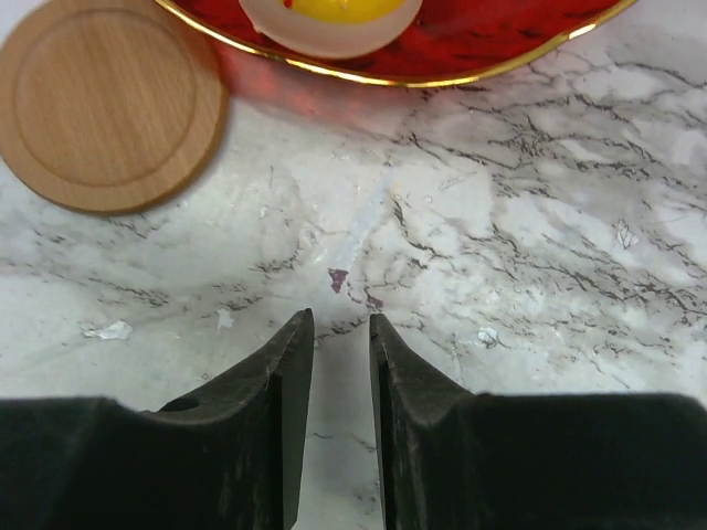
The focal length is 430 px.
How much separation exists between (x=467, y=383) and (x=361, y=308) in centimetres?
5.0

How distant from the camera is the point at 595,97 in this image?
6.88 inches

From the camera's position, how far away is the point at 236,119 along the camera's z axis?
0.17 m

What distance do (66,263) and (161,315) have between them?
42 mm

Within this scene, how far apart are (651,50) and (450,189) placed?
0.10 m

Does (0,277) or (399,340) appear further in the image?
(0,277)

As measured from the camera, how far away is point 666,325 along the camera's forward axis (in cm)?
16.9

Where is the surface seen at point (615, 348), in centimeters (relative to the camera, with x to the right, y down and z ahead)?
(10.1, 3.1, 16.8)

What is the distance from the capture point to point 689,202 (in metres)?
0.17

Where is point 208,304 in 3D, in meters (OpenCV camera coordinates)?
(-0.057, 0.014, 0.166)

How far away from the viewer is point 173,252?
16.7 cm

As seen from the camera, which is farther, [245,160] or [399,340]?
[245,160]

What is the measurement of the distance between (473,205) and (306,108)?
0.251 ft

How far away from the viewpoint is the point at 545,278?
16.9 centimetres

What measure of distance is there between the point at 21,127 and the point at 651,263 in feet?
0.82

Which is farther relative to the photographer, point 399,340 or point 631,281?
point 631,281

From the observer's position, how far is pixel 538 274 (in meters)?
0.17

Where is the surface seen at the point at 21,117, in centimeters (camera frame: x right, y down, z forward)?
(-12.7, -5.7, 16.2)

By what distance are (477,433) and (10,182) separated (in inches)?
7.92

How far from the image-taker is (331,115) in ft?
0.56

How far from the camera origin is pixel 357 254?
168 millimetres
